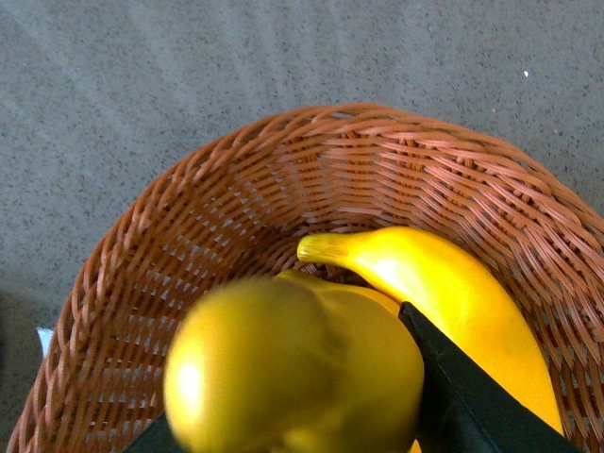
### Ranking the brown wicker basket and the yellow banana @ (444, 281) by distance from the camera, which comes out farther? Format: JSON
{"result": "brown wicker basket"}

